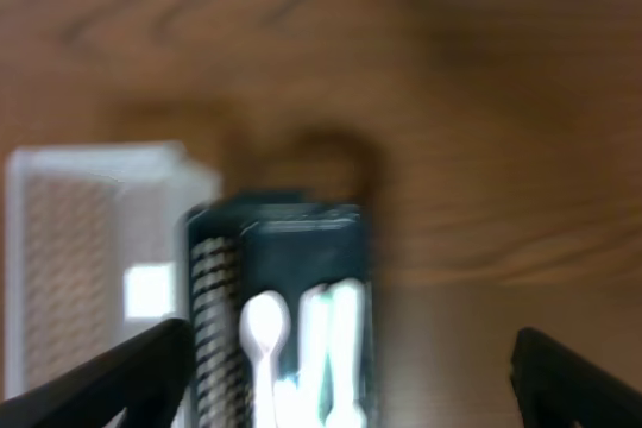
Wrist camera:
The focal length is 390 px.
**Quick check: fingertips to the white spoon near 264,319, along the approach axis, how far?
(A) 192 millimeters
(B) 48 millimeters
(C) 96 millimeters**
(A)

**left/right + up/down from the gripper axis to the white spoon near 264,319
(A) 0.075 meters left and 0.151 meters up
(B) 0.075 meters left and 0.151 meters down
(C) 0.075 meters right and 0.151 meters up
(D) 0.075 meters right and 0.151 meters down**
(B)

